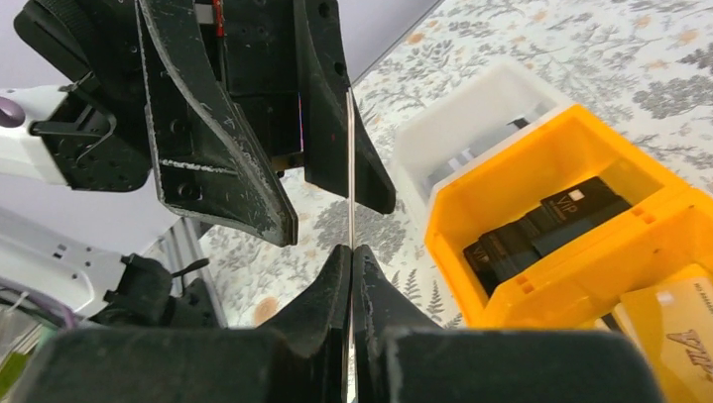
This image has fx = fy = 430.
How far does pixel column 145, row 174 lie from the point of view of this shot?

0.299 m

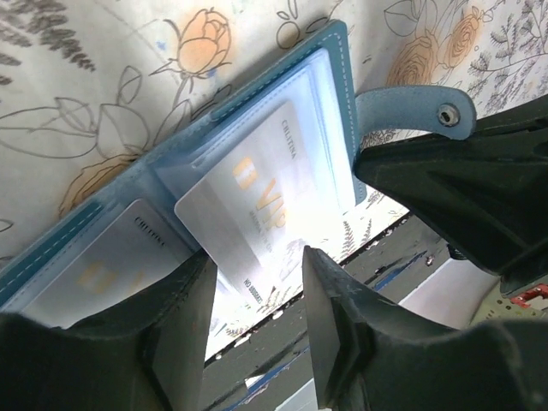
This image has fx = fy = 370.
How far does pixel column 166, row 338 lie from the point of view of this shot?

0.069 m

